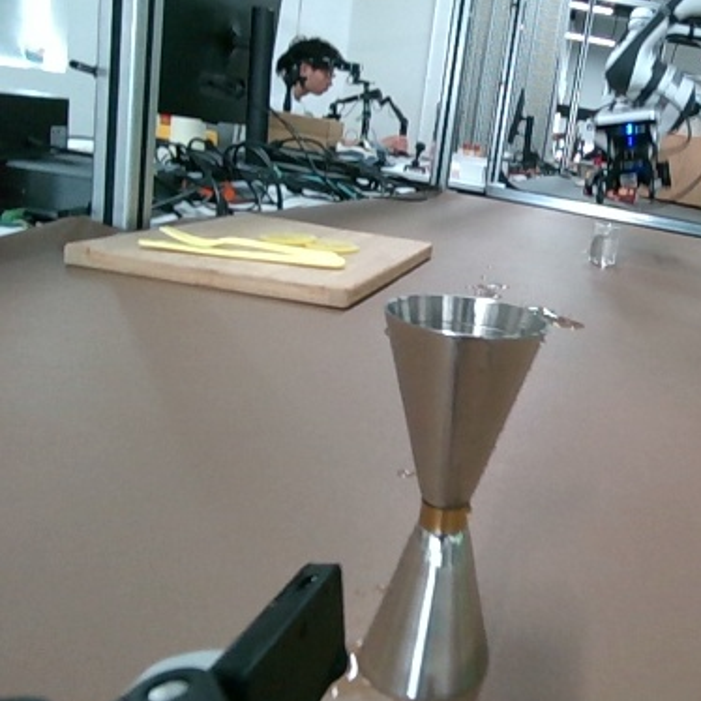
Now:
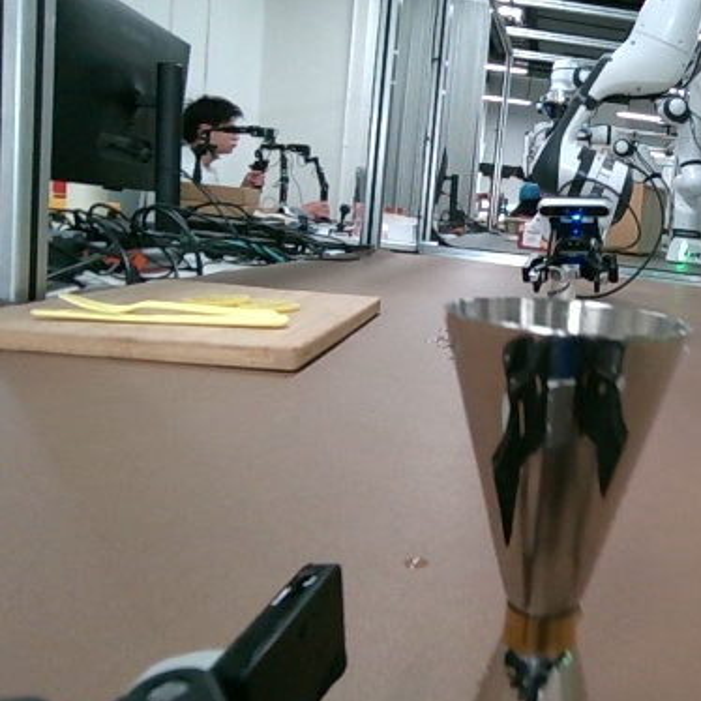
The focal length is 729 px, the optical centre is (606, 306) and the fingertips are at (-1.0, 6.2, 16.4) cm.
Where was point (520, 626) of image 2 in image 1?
[429, 514]
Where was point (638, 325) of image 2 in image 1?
[519, 322]
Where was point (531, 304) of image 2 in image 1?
[450, 303]
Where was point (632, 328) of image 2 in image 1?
[515, 326]
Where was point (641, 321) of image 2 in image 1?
[522, 319]
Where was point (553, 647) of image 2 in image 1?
[450, 529]
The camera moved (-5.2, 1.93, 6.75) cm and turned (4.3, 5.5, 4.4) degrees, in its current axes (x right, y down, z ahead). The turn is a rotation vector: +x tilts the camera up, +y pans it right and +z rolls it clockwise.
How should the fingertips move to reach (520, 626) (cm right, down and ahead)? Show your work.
Match in image 1: (429, 514)
Lens distortion: small
Corrected for the turn = (429, 514) rotated by (-4.3, -5.5, -4.4) degrees = (367, 598)
Parallax in x = 367 − 520 = -153 px
Pixels from centre = 367 − 606 = -239 px
Depth = (focal length × move right − pixels from centre × move ahead) / parallax = (729 × (-5.2) − (-239) × 6.75) / (-153) = (-3790.8 − (-1613.25)) / (-153) = -2177.55 / (-153) = 14.2 cm
Right of the camera = (x − centre x) × depth / focal length = (520 − 606) × 14.2 / 729 = -1.7 cm
Down from the camera = (y − centre y) × depth / focal length = (626 − 306) × 14.2 / 729 = 6.2 cm
Offset = (right, down, depth) − fingertips = (-1.7, 6.2, 14.2) − (-1.0, 6.2, 16.4) = (-0.7, 0.0, -2.2) cm
Between the fingers? yes
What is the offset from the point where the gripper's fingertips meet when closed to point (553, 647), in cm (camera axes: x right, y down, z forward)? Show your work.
Match in image 1: (450, 529)
Lens distortion: small
Corrected for the turn = (450, 529) rotated by (-4.3, -5.5, -4.4) degrees = (391, 612)
Parallax in x = 391 − 553 = -162 px
Pixels from centre = 391 − 606 = -215 px
Depth = (focal length × move right − pixels from centre × move ahead) / parallax = (729 × (-5.2) − (-215) × 6.75) / (-162) = (-3790.8 − (-1451.25)) / (-162) = -2339.55 / (-162) = 14.4 cm
Right of the camera = (x − centre x) × depth / focal length = (553 − 606) × 14.4 / 729 = -1.0 cm
Down from the camera = (y − centre y) × depth / focal length = (647 − 306) × 14.4 / 729 = 6.7 cm
Offset = (right, down, depth) − fingertips = (-1.0, 6.7, 14.4) − (-1.0, 6.2, 16.4) = (0.0, 0.5, -2.0) cm
Between the fingers? yes
